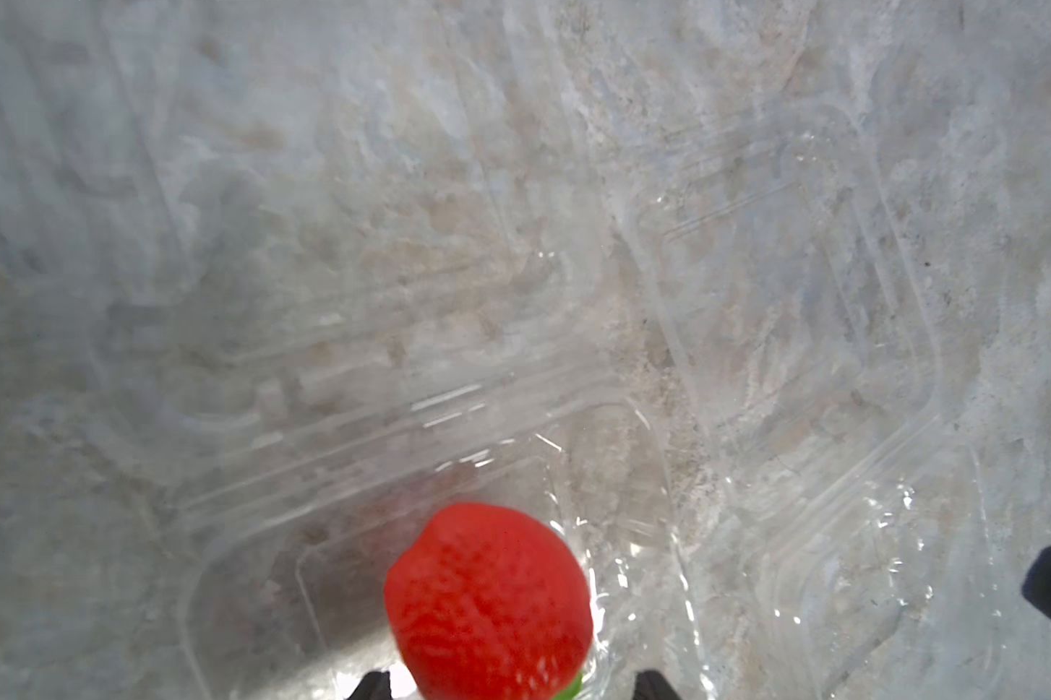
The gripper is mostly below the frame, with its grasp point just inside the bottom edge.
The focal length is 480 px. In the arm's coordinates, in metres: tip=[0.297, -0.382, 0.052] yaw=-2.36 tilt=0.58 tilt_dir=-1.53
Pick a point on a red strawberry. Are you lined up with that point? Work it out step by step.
Red strawberry: at (489, 612)
Spot straight below the gripper: (514, 688)
Gap right in the image ≈ -0.006 m
Gap up in the image ≈ 0.016 m
Image right, in the arm's axes = (cos(yaw), sin(yaw)) = (cos(-2.36), sin(-2.36)) = (-0.710, -0.704)
Image up, in the arm's axes = (-sin(yaw), cos(yaw)) = (0.704, -0.710)
Move = gap right × image right + gap up × image up = -0.006 × (-0.710, -0.704) + 0.016 × (0.704, -0.710) = (0.016, -0.007) m
New position = tip + move = (0.297, -0.382) + (0.016, -0.007) = (0.313, -0.389) m
Distance to move = √(0.016² + (-0.007)²) = 0.017 m
Lined up (within 0.02 m)? 0.017 < 0.02, so yes
